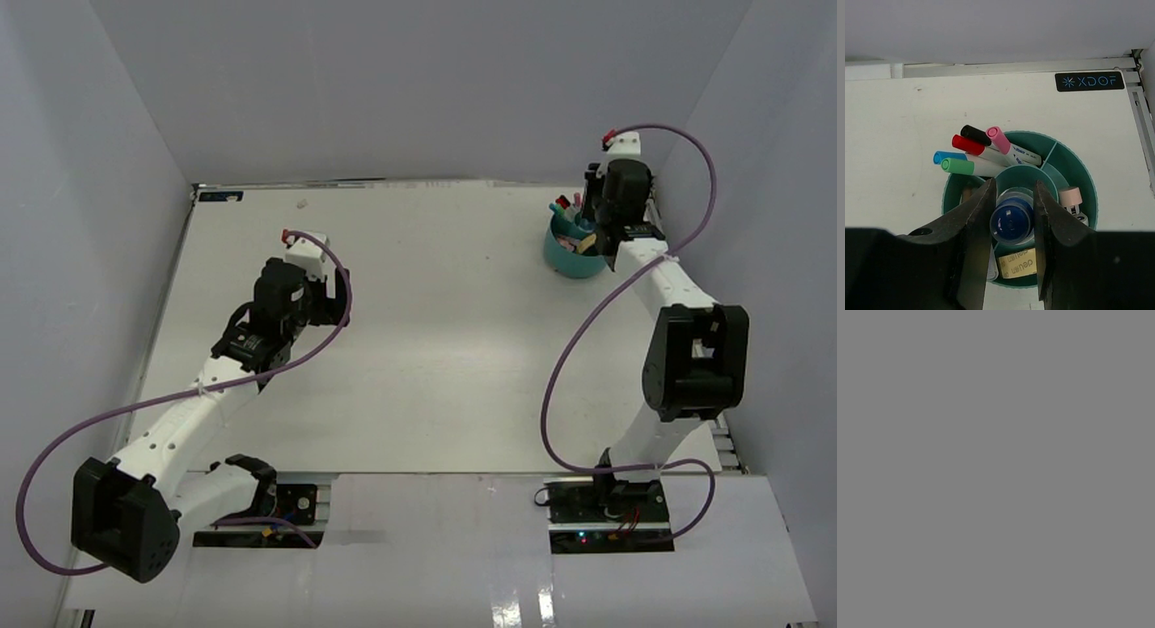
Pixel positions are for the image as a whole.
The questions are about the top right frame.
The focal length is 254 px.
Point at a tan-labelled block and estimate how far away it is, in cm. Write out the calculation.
Position in the image: (1024, 264)
Edges: (1015, 253), (1020, 276)
Size in pixels = sqrt((1020 - 1015)^2 + (276 - 253)^2) = 24 px
Real size: about 1.8 cm
Distance from the camera = focal length * real size / size in pixels = 254 * 1.8 / 24 = 19.1 cm
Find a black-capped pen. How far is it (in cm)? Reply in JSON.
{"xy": [974, 134], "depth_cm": 22.9}
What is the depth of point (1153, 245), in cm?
3.3
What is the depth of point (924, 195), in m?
0.329
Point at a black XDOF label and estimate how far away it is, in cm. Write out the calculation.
Position in the image: (1089, 80)
Edges: (1056, 82), (1123, 80)
Size in pixels = sqrt((1123 - 1056)^2 + (82 - 80)^2) = 67 px
Real size: about 11.0 cm
Distance from the camera = focal length * real size / size in pixels = 254 * 11.0 / 67 = 41.7 cm
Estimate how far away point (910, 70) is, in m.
0.399
